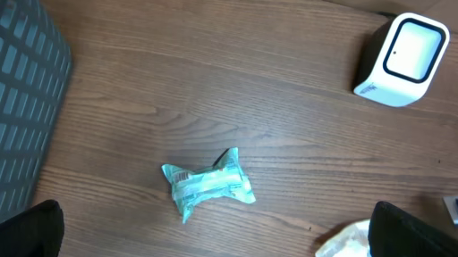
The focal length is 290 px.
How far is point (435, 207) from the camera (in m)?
0.47
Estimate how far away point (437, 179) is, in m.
0.48
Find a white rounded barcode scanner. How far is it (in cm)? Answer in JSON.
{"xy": [404, 50], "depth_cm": 42.4}
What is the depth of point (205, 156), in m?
0.46
